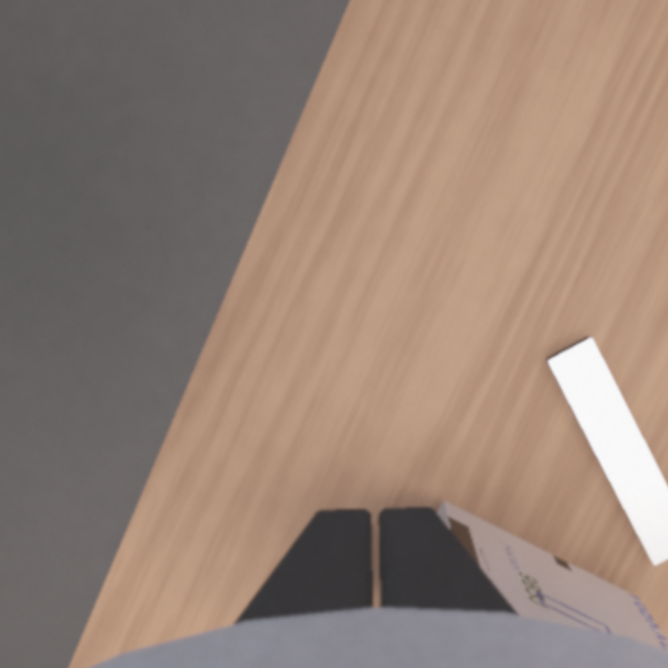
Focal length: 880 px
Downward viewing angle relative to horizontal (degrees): 81
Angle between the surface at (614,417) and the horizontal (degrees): 0
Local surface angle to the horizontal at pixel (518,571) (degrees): 90
